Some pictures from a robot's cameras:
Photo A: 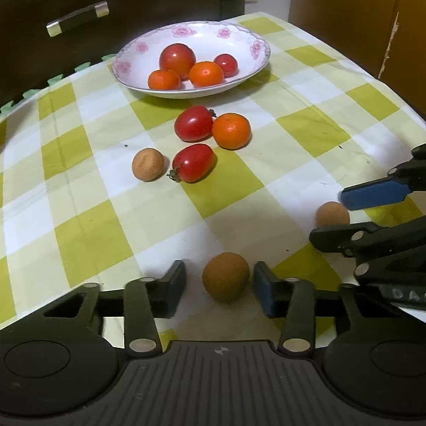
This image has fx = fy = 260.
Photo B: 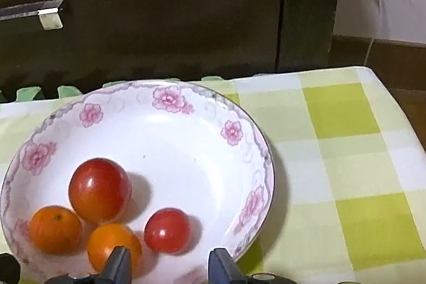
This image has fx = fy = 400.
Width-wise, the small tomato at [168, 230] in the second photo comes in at 3 cm.
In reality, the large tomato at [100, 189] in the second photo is 4 cm wide.
